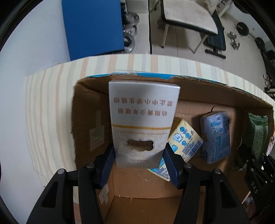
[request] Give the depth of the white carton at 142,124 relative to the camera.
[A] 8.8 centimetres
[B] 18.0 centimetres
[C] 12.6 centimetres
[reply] [A]
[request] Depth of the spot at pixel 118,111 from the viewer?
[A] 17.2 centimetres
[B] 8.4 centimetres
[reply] [B]
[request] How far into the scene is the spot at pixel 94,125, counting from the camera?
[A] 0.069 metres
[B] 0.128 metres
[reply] [B]
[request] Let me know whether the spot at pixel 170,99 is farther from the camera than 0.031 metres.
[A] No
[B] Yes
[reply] [B]
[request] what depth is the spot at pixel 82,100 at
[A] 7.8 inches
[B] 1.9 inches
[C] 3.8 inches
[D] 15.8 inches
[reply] [C]
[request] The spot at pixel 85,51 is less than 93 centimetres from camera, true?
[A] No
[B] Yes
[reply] [B]
